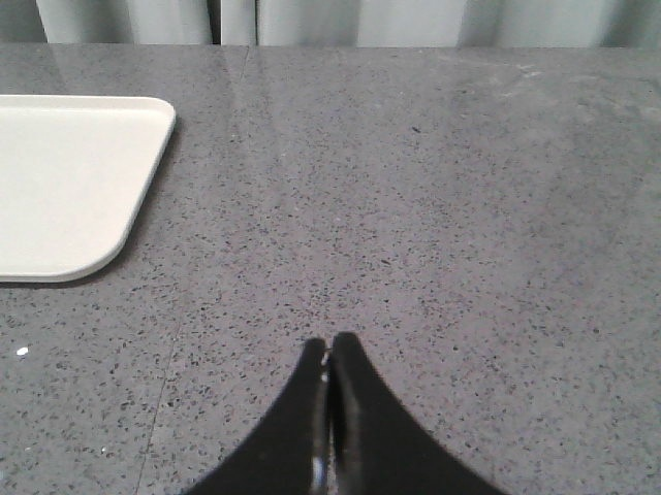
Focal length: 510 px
> How far is the point at [213, 402] from me, looking through this camera (centimeters)?
25.2cm
> Say which is more distant from the camera: the point at [496, 222] or the point at [481, 91].
The point at [481, 91]
> Is the plate located at [72, 186] nearer to the camera than the point at [503, 77], or the other way round?
The plate located at [72, 186]
> What depth does the camera see the point at [367, 237] at (centimeters)?
34.5cm
> Which sits closer to the camera, the point at [116, 477] or the point at [621, 267], in this frame?
The point at [116, 477]
> Between the point at [481, 91] and the plate located at [72, 186], how far is it (centimeters)?
38.2cm
